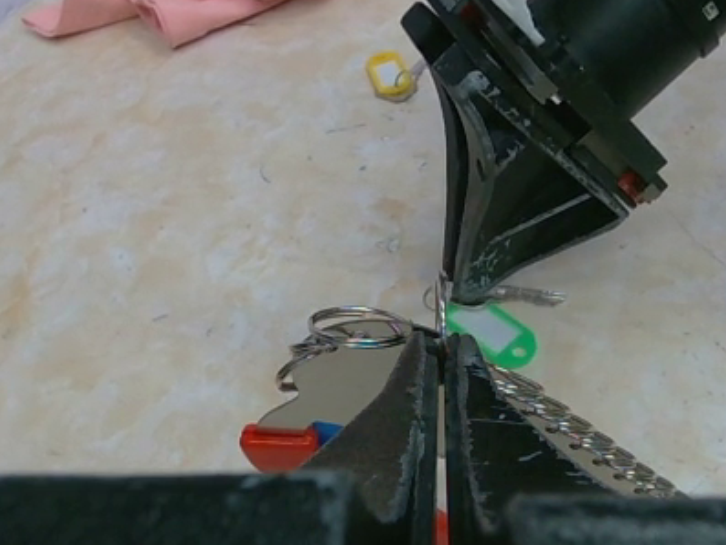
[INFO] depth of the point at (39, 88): 0.538 m
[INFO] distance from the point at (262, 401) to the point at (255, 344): 0.031 m
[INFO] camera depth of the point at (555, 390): 0.283 m
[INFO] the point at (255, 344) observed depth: 0.337 m
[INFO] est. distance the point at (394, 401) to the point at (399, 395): 0.002 m
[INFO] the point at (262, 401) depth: 0.316 m
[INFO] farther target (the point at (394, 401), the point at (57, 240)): The point at (57, 240)
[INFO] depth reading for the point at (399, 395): 0.107 m
